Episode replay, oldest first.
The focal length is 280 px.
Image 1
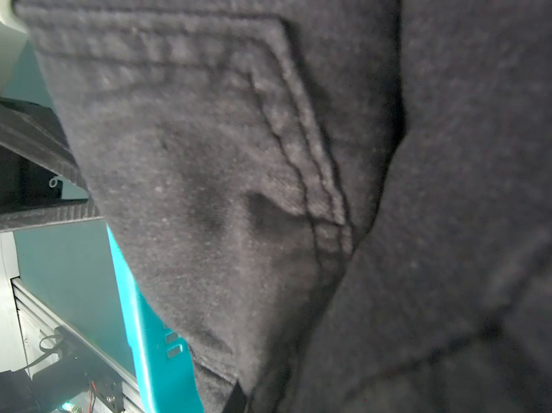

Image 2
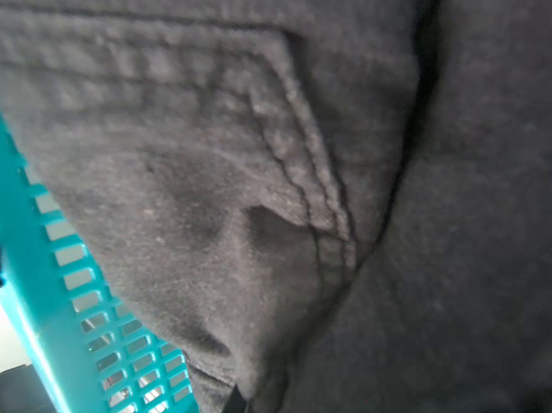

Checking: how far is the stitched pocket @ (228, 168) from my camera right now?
It's roughly 6.0 centimeters from the lens.
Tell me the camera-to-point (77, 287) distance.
Looks like 13.0 centimeters.
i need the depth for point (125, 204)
I'd say 6.4 centimeters.
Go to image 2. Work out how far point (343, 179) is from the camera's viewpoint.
Roughly 6.2 centimeters.
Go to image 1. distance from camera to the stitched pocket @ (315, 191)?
Roughly 6.6 centimeters.
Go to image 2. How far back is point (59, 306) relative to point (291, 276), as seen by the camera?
5.6 centimeters, approximately.
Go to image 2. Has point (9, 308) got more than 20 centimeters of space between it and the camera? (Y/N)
N
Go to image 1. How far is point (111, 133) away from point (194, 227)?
It comes to 2.7 centimeters.
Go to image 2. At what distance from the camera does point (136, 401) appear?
About 16.6 centimeters.
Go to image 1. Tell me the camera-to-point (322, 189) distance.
Somewhere near 6.6 centimeters.
